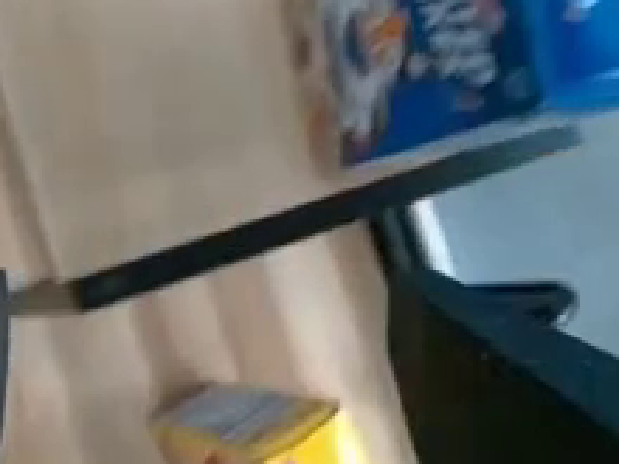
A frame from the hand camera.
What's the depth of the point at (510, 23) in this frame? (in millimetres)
238 millimetres.

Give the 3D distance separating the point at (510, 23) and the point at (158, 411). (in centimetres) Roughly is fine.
29 centimetres.

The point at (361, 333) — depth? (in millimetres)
510 millimetres.

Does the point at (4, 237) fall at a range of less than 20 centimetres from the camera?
No.

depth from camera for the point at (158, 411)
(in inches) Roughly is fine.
18 inches.

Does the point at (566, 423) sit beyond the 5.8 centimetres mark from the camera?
Yes.

